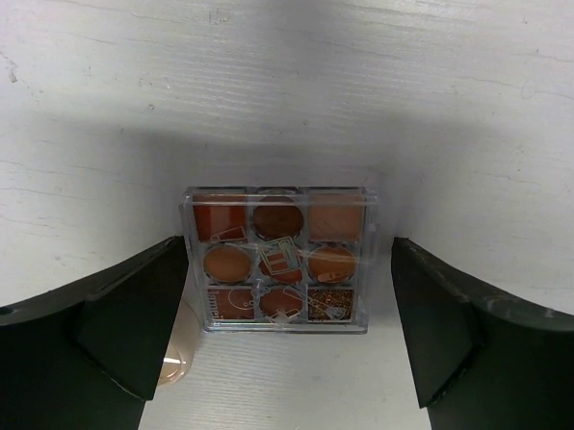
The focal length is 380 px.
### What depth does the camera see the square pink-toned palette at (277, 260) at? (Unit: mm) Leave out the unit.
148

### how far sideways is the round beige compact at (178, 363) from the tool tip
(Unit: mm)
left by 47

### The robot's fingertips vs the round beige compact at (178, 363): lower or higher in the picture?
higher

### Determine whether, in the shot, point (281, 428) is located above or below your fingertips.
below

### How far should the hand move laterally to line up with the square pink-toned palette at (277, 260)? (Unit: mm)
left by 4

